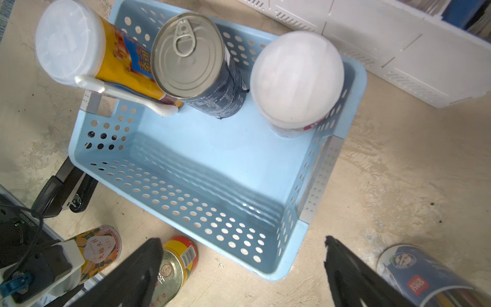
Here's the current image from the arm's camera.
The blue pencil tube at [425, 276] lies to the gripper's right.
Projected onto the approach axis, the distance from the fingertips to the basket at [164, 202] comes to 10 cm.
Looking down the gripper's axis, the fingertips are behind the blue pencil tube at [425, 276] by 4 cm.
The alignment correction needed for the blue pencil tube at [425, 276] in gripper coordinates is 18 cm to the right and 9 cm down.
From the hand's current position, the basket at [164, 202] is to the left.
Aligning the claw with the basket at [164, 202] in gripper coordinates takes 10 cm to the left and 6 cm down.
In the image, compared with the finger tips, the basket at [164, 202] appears higher.
